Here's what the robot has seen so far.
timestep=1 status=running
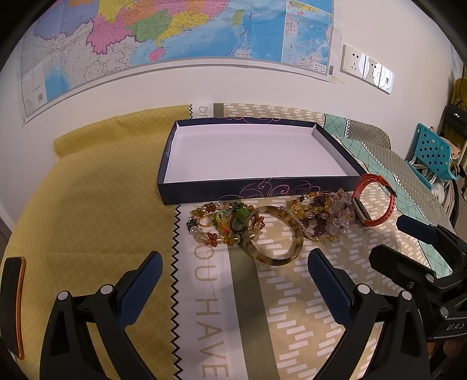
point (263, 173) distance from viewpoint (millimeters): 245
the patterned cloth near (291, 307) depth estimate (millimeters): 125
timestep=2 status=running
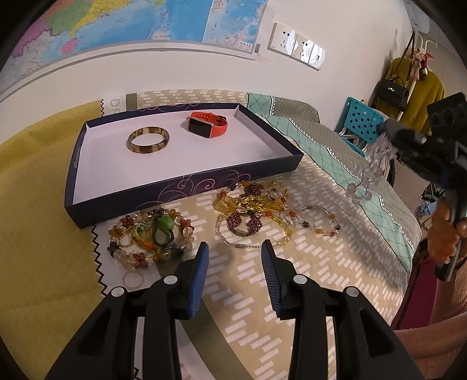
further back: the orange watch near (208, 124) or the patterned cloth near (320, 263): orange watch
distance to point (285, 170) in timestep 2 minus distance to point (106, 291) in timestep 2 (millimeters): 150
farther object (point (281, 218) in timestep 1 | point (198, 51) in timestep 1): point (198, 51) in timestep 1
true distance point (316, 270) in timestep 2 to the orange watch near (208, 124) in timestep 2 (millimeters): 239
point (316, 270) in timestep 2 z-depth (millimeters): 155
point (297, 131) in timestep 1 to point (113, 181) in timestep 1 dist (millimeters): 361
